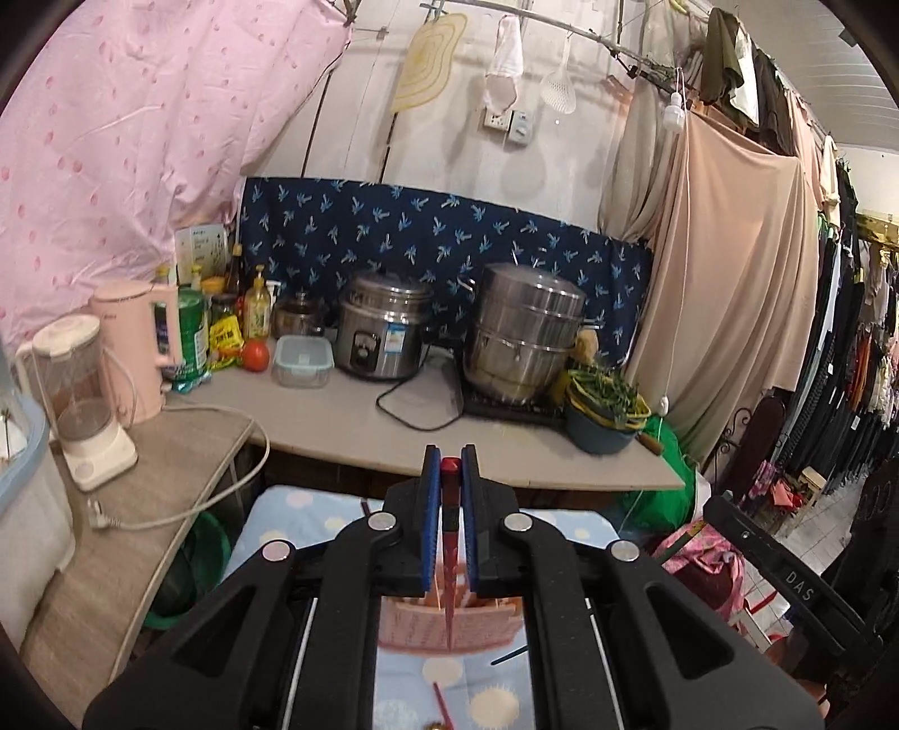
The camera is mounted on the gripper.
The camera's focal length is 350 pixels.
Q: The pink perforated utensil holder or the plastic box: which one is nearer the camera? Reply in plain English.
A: It's the pink perforated utensil holder.
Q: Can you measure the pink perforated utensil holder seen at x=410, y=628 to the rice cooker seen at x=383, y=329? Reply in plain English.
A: 66.3 cm or so.
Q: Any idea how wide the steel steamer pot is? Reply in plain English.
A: I'd put it at 25.6 cm.
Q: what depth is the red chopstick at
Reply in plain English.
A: Estimated at 11.3 cm.
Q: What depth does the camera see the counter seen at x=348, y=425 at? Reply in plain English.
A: About 69.6 cm from the camera.
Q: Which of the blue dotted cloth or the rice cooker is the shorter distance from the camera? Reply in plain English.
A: The blue dotted cloth.
